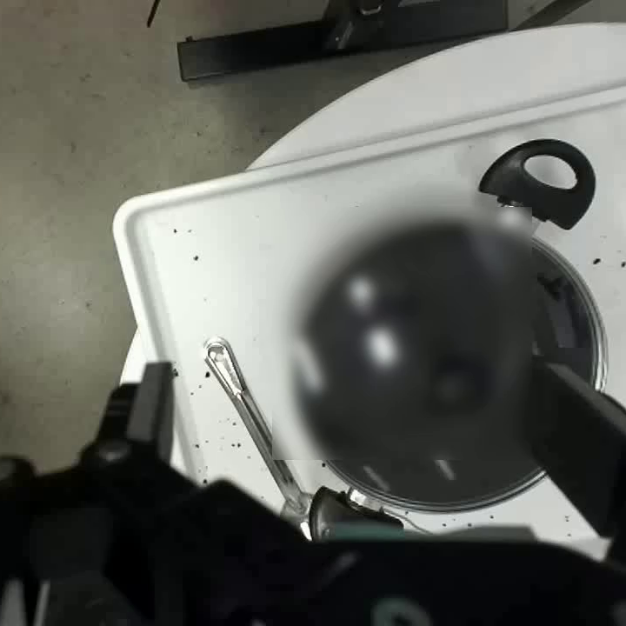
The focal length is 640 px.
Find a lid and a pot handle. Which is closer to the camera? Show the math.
Lid: at (434, 483), depth: about 56.9 cm
Pot handle: at (576, 196), depth: about 49.2 cm
Depths: 49.2 < 56.9
Answer: pot handle
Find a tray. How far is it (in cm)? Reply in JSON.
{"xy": [241, 270], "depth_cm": 64.2}
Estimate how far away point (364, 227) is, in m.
0.623
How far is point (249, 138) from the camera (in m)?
1.405
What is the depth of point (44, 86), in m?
1.416
